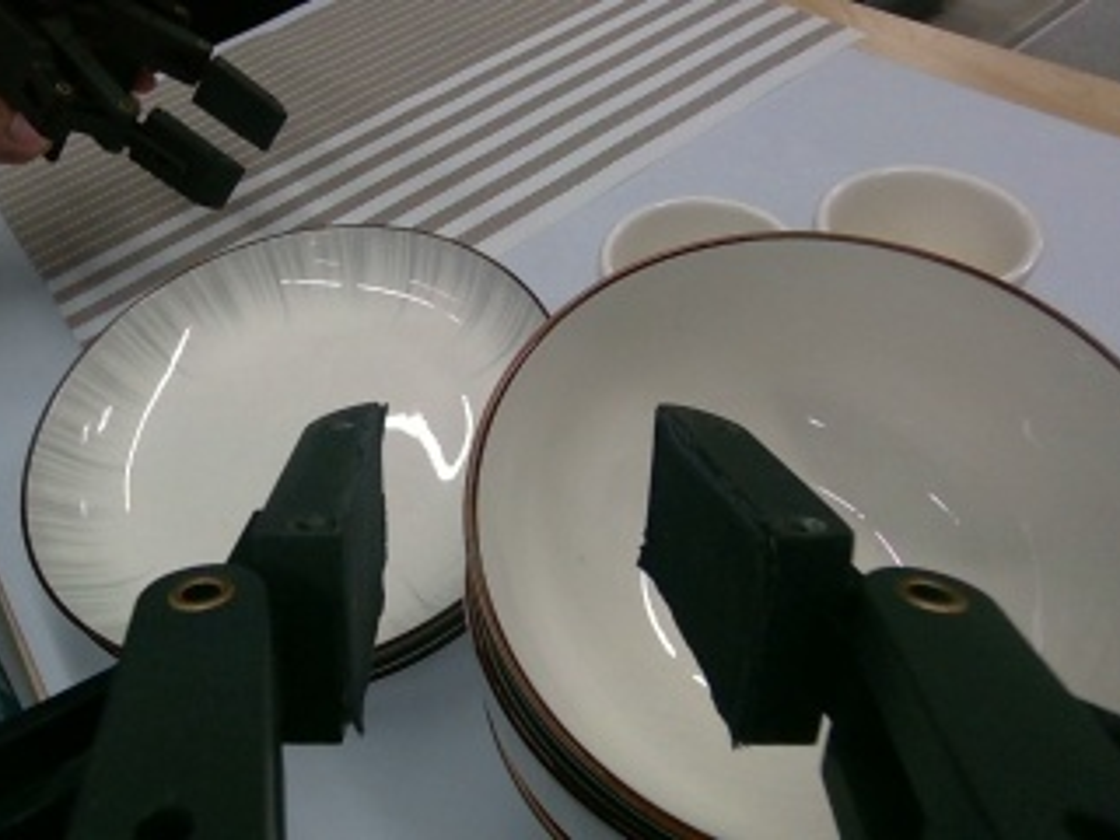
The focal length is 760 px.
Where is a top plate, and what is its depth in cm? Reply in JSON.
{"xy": [330, 320], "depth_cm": 31.2}
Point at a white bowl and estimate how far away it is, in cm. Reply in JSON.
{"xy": [929, 208], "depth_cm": 25.5}
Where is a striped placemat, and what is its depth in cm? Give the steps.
Location: (481, 110)
Edge pixels: (2, 212), (852, 38)
Size in the image = √((852 − 2)² + (212 − 38)²) = 868 px
Actual size ≈ 49.8 cm
Depth = focal length × actual size / size in the image = 760 × 49.8 / 868 = 43.6 cm
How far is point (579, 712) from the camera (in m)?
0.147
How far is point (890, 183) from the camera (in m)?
0.254
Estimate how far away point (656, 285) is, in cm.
15.9
